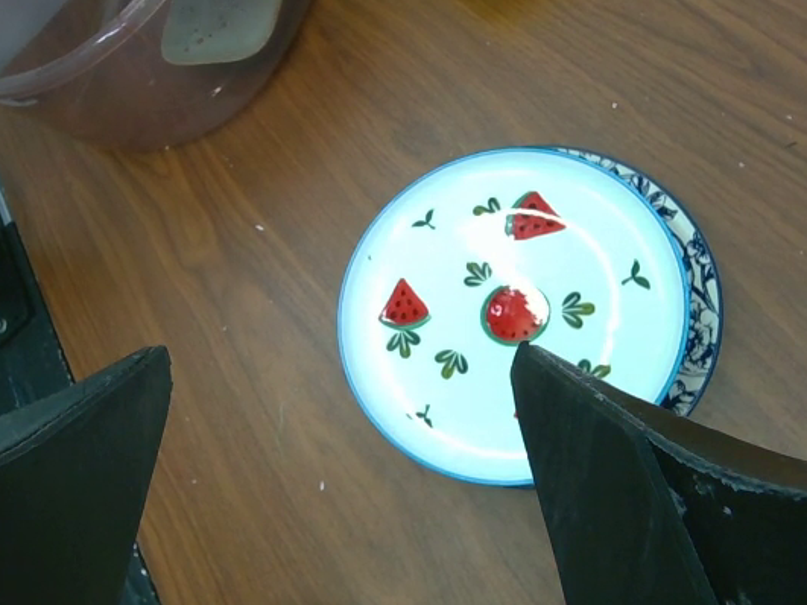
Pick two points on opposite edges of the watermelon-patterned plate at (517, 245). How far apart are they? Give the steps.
True span ≈ 20.5 cm
Opposite edges: (359, 402), (658, 215)
Span in pixels = √((658 - 359)² + (402 - 215)²) = 353 px
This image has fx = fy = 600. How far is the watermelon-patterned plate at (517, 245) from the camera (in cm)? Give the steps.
Distance from the camera = focal length × true span / span in pixels = 600 × 20.5 / 353 = 34.8 cm
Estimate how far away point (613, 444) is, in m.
0.094
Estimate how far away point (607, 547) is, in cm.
9.6
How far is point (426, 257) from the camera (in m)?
0.397
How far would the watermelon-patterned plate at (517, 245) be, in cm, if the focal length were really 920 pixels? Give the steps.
Distance from the camera = focal length × true span / span in pixels = 920 × 20.5 / 353 = 53.4 cm
